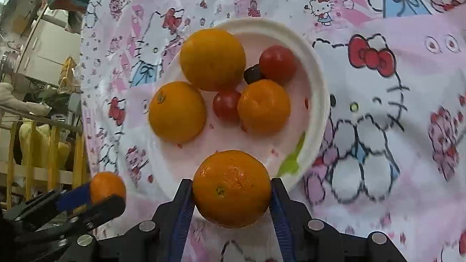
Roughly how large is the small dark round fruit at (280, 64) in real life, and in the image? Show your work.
True size: about 3.1 cm
Edge pixels: (260, 56), (295, 71)
Size in the image = sqrt((295 - 260)^2 + (71 - 56)^2) = 38 px
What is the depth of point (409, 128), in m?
0.115
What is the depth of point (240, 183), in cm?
9.9
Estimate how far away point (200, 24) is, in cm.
24.9
